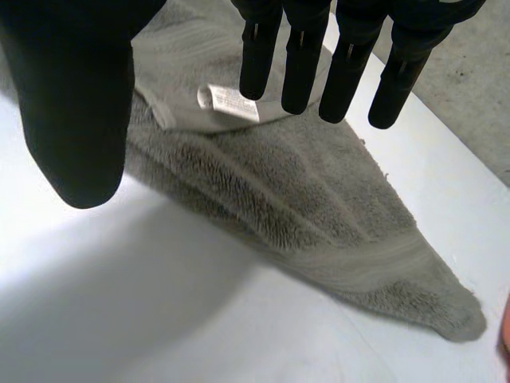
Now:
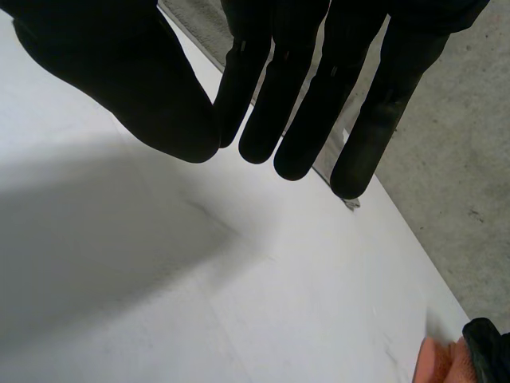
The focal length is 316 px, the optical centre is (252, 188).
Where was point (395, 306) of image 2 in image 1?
[478, 252]
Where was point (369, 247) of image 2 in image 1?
[444, 200]
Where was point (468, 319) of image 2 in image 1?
out of view
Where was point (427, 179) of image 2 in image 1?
[507, 119]
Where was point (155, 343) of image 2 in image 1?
[274, 293]
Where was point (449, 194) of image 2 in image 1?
out of view
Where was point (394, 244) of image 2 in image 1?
[473, 193]
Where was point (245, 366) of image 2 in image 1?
[341, 307]
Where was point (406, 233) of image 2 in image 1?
[488, 179]
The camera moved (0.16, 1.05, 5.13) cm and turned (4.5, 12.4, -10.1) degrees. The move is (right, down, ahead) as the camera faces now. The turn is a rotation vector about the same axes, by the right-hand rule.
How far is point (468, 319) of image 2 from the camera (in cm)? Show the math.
In image 1: out of view, so can't triangulate
Depth ≈ 58.4 cm
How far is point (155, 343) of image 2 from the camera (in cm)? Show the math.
In image 1: (274, 293)
Lens distortion: small
Without the rotation = (274, 293) rotated by (-4.5, -12.4, 10.1) degrees = (183, 319)
Shift in x = 183 - 155 = 28 px
Pixels from centre = 183 - 252 = -69 px
Depth = (focal length · move right - pixels from centre · move ahead) / shift = (316 · 0.16 - (-69) · 5.13) / 28 = (50.56 - (-353.97)) / 28 = 404.53 / 28 = 14.4 cm
